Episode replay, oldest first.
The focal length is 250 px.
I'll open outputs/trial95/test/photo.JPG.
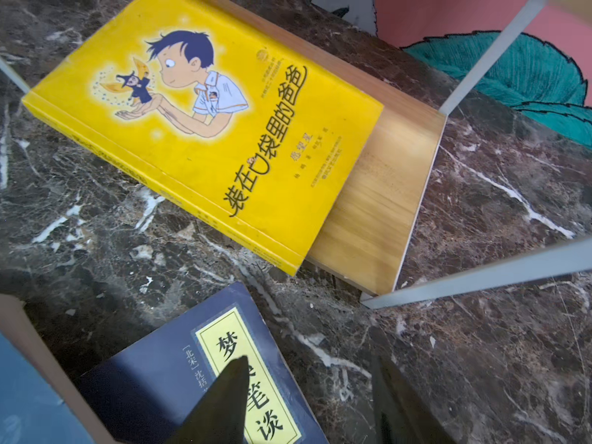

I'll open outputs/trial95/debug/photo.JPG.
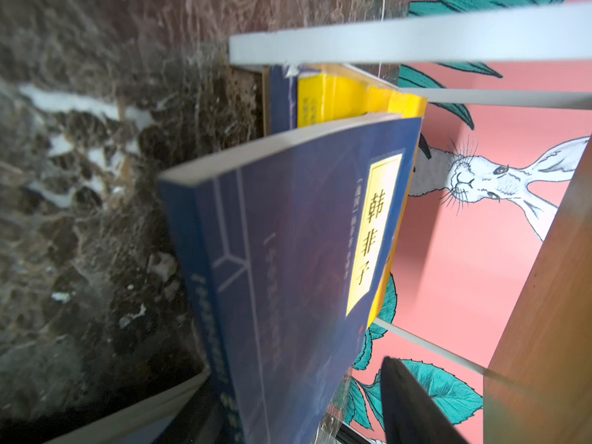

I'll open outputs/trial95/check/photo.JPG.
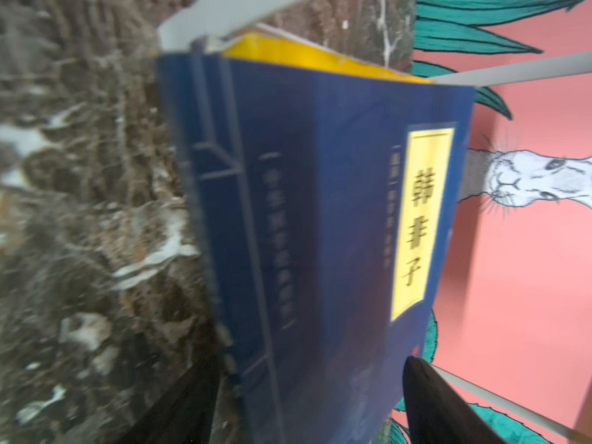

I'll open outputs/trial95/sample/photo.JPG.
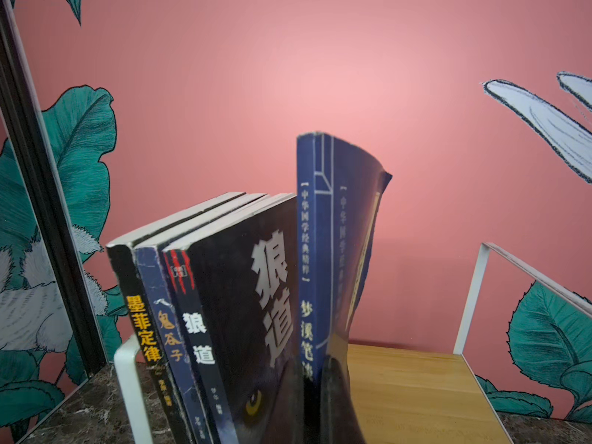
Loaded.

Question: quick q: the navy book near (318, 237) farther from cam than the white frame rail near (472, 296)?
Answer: no

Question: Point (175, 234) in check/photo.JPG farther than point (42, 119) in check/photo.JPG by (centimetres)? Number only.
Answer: 3.6

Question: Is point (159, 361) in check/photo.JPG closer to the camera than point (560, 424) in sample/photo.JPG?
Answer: yes

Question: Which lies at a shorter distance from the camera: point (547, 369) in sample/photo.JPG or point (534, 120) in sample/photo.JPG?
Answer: point (534, 120) in sample/photo.JPG

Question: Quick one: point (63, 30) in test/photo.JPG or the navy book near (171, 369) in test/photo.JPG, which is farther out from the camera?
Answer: point (63, 30) in test/photo.JPG

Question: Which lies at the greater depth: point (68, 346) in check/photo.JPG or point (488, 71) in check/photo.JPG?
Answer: point (488, 71) in check/photo.JPG

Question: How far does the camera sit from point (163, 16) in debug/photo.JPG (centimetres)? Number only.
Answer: 10.9

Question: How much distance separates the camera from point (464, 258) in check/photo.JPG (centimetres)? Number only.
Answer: 35.4

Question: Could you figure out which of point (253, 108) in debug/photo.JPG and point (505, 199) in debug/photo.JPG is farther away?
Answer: point (505, 199) in debug/photo.JPG

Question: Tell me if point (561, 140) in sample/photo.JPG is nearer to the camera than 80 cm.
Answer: yes

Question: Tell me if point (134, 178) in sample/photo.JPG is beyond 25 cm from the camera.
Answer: yes

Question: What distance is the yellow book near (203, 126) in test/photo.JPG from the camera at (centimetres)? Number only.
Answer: 18.0

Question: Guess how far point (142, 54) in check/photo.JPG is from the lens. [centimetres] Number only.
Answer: 10.4

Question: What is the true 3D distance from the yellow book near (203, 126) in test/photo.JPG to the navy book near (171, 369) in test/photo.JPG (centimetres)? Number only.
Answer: 15.3

